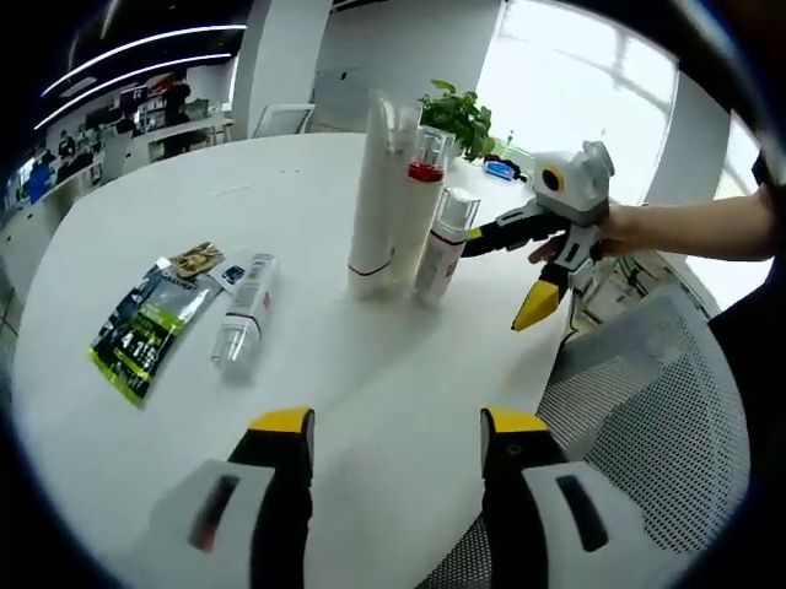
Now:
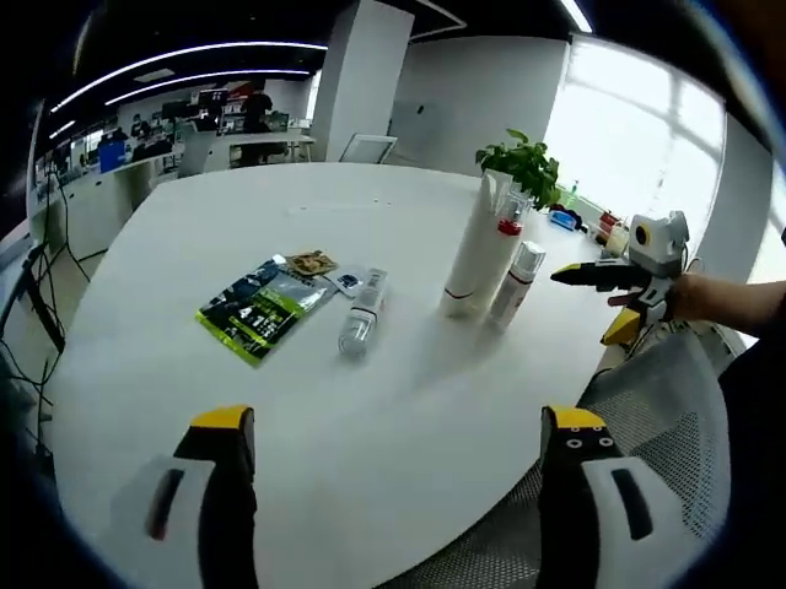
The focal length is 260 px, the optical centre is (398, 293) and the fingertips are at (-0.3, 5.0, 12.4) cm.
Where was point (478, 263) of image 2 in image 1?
[386, 224]
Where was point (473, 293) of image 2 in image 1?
[388, 265]
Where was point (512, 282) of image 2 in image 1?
[437, 245]
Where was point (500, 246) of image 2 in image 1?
[414, 197]
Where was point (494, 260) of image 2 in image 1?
[409, 218]
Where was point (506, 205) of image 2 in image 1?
[418, 143]
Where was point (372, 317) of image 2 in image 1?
[249, 323]
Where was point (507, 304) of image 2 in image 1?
[435, 274]
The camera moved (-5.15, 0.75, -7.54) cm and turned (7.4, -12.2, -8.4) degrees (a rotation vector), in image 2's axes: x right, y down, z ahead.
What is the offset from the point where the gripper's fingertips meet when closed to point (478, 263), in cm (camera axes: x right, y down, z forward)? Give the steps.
Match in image 1: (386, 224)
Lens distortion: too large to triangulate
Depth ≈ 29.0 cm
Right of the camera ≈ 9.2 cm
Down from the camera ≈ -3.5 cm
Offset = (right, down, depth) − fingertips = (9.2, -3.5, 29.0) − (-0.3, 5.0, 12.4) = (9.5, -8.5, 16.6) cm
Would the fingertips close on that exact spot? no
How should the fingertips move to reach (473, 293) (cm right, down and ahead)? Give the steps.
Match in image 1: (388, 265)
Lens distortion: too large to triangulate
Depth ≈ 34.2 cm
Right of the camera ≈ 10.1 cm
Down from the camera ≈ 0.1 cm
Offset = (right, down, depth) − fingertips = (10.1, 0.1, 34.2) − (-0.3, 5.0, 12.4) = (10.4, -4.9, 21.8) cm
Would the fingertips close on that exact spot? no
